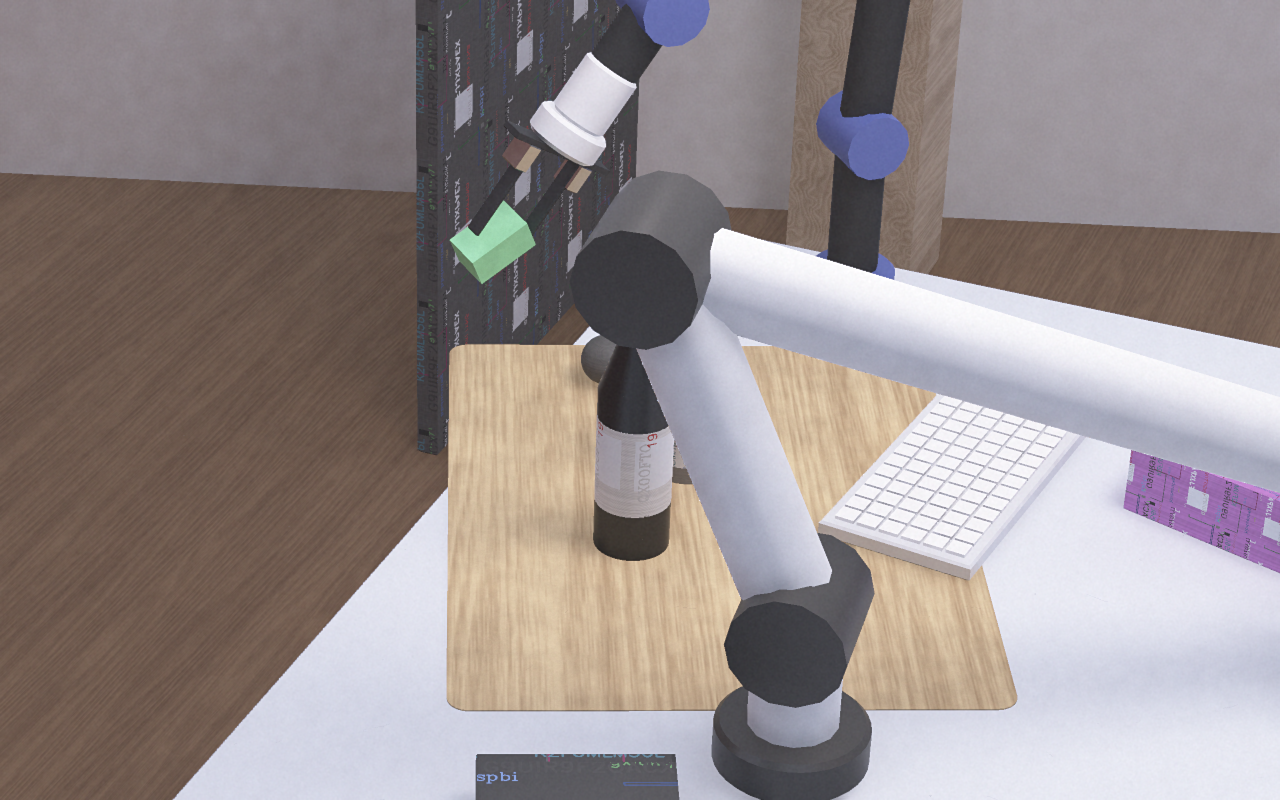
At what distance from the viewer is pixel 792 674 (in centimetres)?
203.3

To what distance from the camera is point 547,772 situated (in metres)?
2.046

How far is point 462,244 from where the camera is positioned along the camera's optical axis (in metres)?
2.538

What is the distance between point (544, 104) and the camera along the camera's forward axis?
98.90 inches

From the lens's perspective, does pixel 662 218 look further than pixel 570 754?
No

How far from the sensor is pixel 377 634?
2.243 meters

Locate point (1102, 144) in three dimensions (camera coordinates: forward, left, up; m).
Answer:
(4.916, -0.757, 0.418)

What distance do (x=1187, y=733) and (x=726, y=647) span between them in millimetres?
369

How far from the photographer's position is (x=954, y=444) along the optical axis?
97.55 inches

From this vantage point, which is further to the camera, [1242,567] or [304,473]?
[304,473]

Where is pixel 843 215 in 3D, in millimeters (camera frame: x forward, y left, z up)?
(2667, -181, 164)

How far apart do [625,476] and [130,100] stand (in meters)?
2.823

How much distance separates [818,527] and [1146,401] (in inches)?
15.59

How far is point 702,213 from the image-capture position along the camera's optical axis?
76.83 inches

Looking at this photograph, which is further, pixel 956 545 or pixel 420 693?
pixel 956 545

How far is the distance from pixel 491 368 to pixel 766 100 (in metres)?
2.375

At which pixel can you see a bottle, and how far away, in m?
(631,463), 2.294 m

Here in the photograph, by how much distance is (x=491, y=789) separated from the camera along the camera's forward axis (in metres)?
2.028
